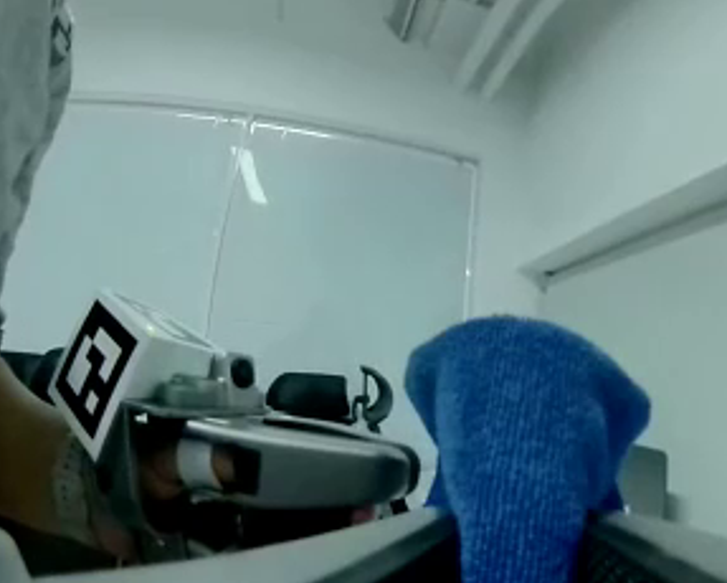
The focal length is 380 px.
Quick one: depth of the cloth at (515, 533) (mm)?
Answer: roughly 75 millimeters
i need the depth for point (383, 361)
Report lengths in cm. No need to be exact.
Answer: roughly 180 centimeters
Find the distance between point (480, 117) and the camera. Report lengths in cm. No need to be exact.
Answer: roughly 203 centimeters
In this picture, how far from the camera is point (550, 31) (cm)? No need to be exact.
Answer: roughly 185 centimeters
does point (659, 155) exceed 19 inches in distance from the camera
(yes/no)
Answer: yes
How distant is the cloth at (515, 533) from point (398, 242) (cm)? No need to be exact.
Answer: roughly 185 centimeters
